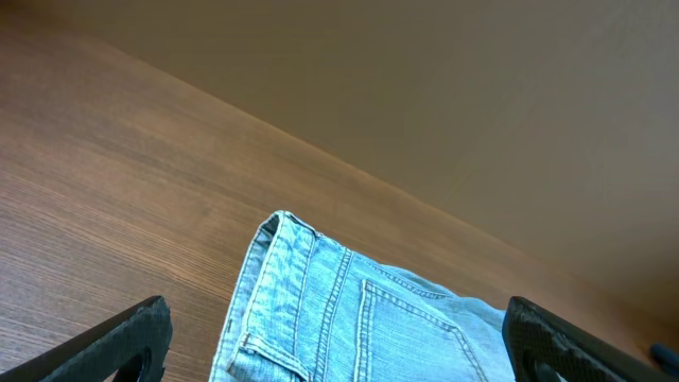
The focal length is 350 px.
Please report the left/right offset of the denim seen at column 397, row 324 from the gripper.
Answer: Right: 6.1 cm.
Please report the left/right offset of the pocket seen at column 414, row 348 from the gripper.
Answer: Right: 7.5 cm.
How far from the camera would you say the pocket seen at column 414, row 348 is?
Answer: 34.6 cm.
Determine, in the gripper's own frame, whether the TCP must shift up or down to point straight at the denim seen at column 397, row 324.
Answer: Down.
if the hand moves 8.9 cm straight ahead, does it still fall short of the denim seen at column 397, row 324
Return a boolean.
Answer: True
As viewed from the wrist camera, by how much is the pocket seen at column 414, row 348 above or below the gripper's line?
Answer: Down: 22.3 cm.
